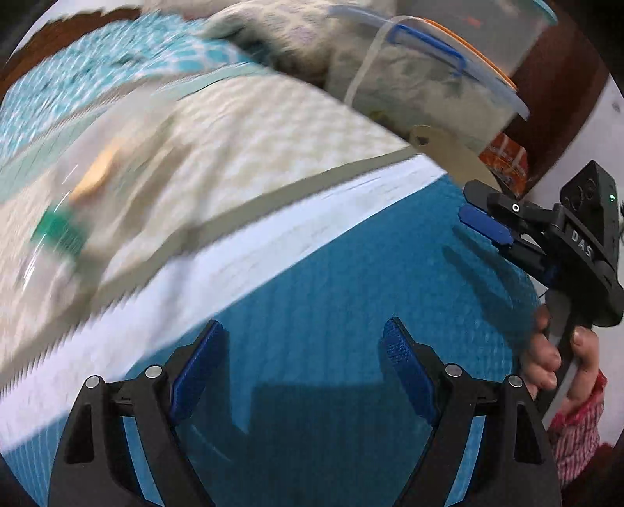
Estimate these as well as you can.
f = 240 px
(1) Please report the distance between the lens and point <247, 136>.
A) 34.5 centimeters
B) 20.5 centimeters
C) 58.1 centimeters
D) 12.2 centimeters
Solution: B
(2) Find the depth of point <161, 387>.
A) 9.4 centimeters
B) 14.3 centimeters
C) 6.2 centimeters
Solution: C
(3) What's the depth of point <497, 357> in this frame?
A) 6.5 centimeters
B) 13.6 centimeters
C) 3.1 centimeters
D) 1.5 centimeters
Solution: B
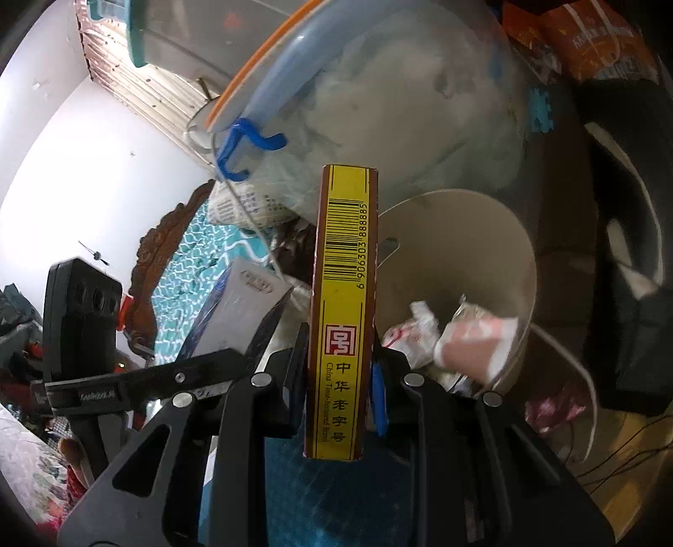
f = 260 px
(4) Please report the distance between the lens and point <307, 292>.
A) 88.9 centimeters
B) 22.4 centimeters
C) 44.6 centimeters
Solution: C
(5) Find the depth of point <197, 288>.
A) 112.3 centimeters
B) 77.3 centimeters
C) 53.2 centimeters
D) 163.1 centimeters
Solution: A
(6) What's the depth of point <311, 75> in this frame?
A) 15.0 centimeters
B) 8.4 centimeters
Solution: A
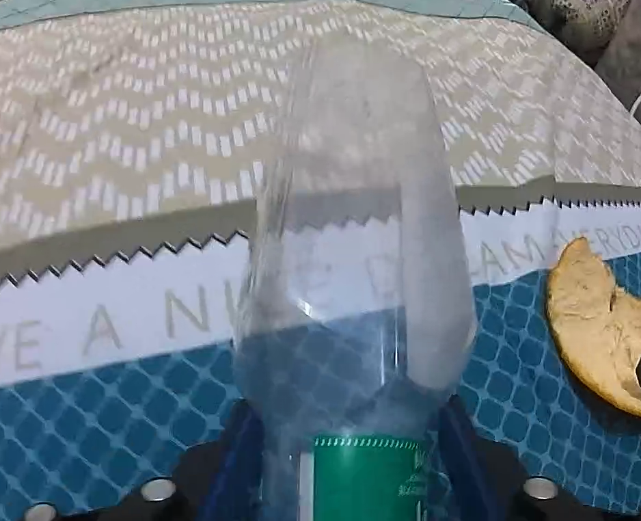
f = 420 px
(7) Please report the distance between the lens and point <219, 387>.
A) 7.3 centimeters
B) 23.5 centimeters
C) 4.0 centimeters
D) 13.1 centimeters
Solution: D
(8) Find the depth of point <562, 316>.
A) 16.3 centimeters
B) 8.6 centimeters
Solution: A
(9) What's the depth of point <247, 268> in this frame?
A) 26.1 centimeters
B) 15.8 centimeters
Solution: B
